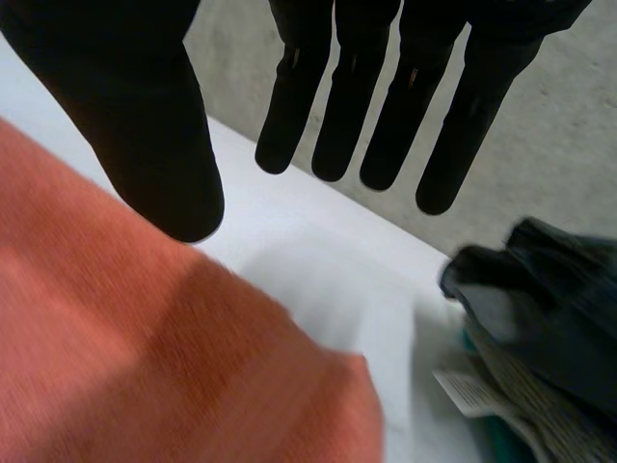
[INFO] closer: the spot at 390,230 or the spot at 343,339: spot at 343,339
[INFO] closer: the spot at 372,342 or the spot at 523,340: spot at 523,340
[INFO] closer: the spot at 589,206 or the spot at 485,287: spot at 485,287
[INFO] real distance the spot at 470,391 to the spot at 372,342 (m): 0.069
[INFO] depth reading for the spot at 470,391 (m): 0.226
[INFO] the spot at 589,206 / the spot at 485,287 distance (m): 0.408
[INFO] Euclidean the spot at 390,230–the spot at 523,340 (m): 0.375
